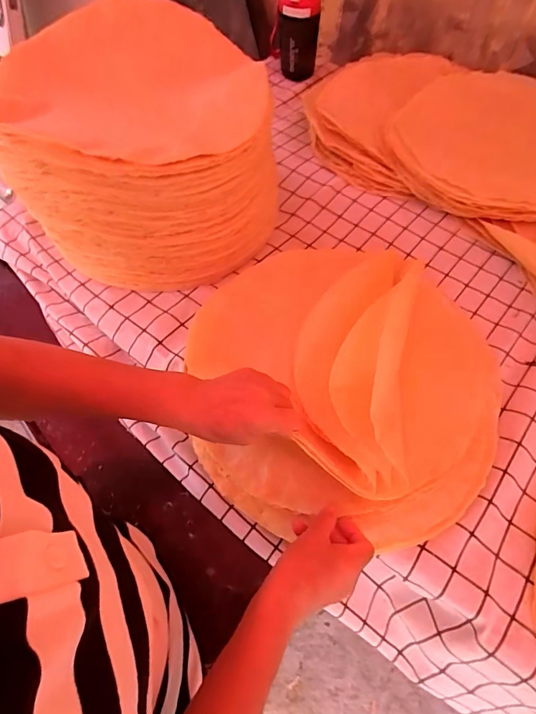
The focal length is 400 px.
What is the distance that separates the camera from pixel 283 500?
445mm

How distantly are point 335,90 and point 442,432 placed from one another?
73.6cm

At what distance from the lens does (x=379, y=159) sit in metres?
0.70

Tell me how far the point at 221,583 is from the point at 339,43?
122.0 cm

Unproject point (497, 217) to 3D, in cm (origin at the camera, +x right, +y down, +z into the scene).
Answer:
(36.2, -22.0, 62.7)

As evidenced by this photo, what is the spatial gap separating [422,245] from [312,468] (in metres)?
0.42

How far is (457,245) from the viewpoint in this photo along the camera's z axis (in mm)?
640

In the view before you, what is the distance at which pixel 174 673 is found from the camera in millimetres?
339

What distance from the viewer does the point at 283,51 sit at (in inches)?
35.56

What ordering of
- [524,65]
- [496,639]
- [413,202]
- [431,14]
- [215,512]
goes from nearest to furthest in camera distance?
[496,639]
[215,512]
[413,202]
[524,65]
[431,14]

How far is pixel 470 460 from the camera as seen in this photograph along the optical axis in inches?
17.66

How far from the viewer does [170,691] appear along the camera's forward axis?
1.068 feet

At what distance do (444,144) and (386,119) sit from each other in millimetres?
128

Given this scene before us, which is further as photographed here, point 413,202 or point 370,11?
point 370,11

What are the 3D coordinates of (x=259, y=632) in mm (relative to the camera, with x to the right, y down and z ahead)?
(-6, 214, 311)

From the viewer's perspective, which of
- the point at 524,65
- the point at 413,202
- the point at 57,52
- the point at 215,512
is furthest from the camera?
the point at 524,65

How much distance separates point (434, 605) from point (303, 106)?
905mm

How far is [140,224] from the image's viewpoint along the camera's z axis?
0.49m

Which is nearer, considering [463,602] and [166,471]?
[463,602]

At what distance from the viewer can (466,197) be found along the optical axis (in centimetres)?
63.4

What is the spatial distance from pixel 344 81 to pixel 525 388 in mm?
714

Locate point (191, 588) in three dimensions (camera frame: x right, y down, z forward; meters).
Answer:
(-0.084, 0.260, 0.453)

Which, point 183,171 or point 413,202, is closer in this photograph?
point 183,171
